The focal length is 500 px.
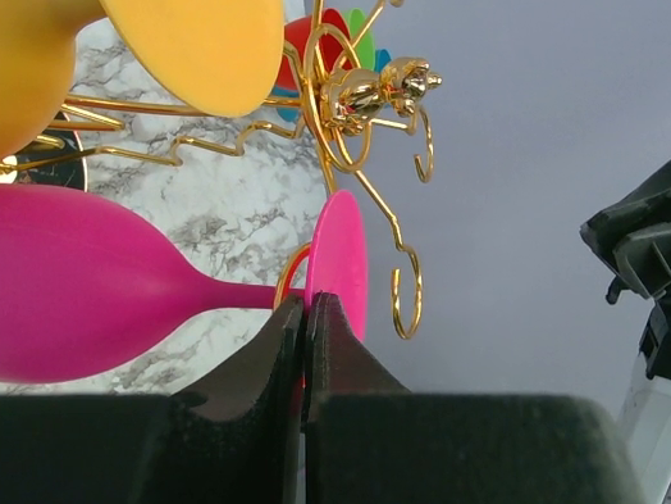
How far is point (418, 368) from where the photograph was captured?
35.94 inches

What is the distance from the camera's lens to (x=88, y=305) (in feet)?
0.532

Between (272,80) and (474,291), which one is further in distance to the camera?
(474,291)

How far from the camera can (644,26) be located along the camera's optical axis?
0.679 meters

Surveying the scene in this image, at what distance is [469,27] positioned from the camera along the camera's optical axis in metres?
0.776

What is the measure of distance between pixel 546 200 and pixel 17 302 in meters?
0.754

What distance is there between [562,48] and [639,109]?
0.459 ft

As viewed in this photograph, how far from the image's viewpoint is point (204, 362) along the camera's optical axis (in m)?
0.576

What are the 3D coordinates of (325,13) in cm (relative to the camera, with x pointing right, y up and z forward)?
(-1.0, 25.8, 53.6)

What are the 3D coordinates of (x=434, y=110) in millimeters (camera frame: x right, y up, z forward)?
(163, 232, 820)

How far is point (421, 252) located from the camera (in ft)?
2.855

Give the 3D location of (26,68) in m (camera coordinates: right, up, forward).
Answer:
(-0.095, 0.056, 0.151)

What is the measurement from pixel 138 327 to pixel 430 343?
773 millimetres

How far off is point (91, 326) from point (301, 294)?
0.075 m

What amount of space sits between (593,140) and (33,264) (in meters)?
0.762

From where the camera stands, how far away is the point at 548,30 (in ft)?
2.397

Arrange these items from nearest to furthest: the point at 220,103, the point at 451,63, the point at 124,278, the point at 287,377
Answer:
1. the point at 287,377
2. the point at 220,103
3. the point at 124,278
4. the point at 451,63

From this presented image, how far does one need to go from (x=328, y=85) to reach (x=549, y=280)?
0.677 meters

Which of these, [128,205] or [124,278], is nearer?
[124,278]

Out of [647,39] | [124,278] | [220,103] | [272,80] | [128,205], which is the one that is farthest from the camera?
[647,39]

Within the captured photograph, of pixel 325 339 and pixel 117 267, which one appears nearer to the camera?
pixel 325 339

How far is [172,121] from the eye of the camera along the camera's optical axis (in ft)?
1.771

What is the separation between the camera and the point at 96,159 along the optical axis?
44.5 cm
